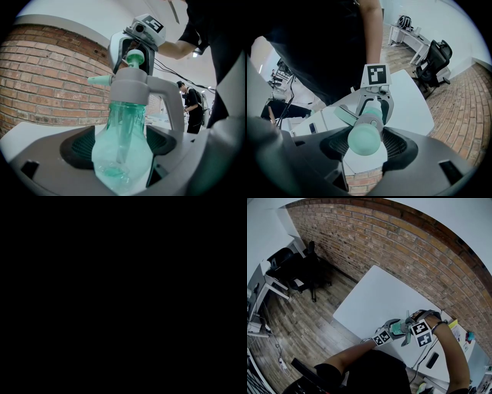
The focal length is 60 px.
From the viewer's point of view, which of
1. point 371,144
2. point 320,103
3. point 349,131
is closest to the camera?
point 371,144

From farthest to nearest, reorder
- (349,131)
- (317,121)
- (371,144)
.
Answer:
(317,121)
(349,131)
(371,144)

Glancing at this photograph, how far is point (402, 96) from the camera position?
1.279ft

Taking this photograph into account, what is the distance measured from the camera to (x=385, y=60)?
4.650 feet

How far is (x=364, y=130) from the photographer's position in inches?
2.45

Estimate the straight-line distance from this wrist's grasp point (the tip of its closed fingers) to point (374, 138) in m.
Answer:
0.05

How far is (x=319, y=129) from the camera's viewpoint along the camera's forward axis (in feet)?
1.12

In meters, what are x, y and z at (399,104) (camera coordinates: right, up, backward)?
(0.221, -0.033, -0.379)

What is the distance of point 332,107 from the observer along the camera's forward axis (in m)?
0.39

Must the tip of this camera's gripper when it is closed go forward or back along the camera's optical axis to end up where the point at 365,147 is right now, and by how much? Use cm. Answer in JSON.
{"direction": "back", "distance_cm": 5.0}

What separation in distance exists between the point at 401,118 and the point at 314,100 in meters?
1.88

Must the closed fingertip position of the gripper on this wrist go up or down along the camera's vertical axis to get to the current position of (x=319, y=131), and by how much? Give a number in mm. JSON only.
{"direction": "down", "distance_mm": 194}

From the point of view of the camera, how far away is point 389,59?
1.43 m

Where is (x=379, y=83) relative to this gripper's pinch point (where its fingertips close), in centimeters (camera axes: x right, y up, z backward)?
(4.0, 10.0, -4.9)

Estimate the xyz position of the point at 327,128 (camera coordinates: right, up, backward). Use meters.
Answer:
(-0.299, -0.217, -0.353)

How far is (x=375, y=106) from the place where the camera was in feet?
1.25

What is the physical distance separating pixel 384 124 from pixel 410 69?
186.7 cm

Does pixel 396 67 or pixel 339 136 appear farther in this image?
pixel 396 67

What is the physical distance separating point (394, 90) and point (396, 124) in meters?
0.24

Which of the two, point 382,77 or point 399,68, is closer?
point 382,77

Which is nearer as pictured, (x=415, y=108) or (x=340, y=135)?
(x=340, y=135)

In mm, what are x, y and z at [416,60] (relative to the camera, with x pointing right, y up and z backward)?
(1659, 1371, -1413)

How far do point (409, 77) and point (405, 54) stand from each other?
1.95 m

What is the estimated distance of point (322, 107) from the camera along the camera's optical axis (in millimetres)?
1176

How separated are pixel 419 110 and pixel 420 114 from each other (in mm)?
31

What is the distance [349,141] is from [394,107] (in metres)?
0.37

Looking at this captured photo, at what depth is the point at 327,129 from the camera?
348 mm
